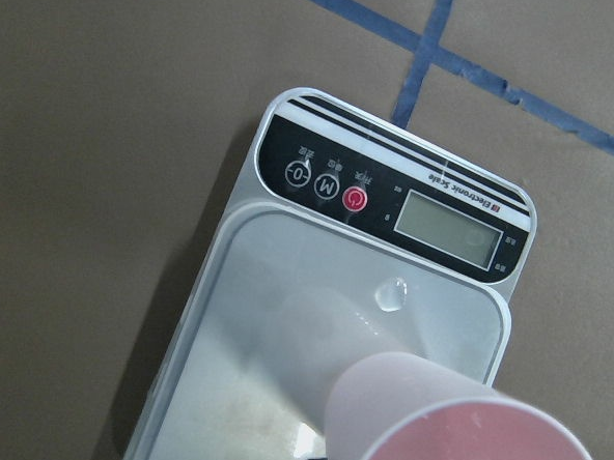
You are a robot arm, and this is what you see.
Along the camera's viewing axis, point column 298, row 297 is 21.3 cm out.
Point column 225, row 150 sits 23.3 cm from the camera.
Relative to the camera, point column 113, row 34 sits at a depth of 21.9 cm.
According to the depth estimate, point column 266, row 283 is 21.0 cm from the camera.
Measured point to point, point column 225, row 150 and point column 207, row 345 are 9.2 cm apart.
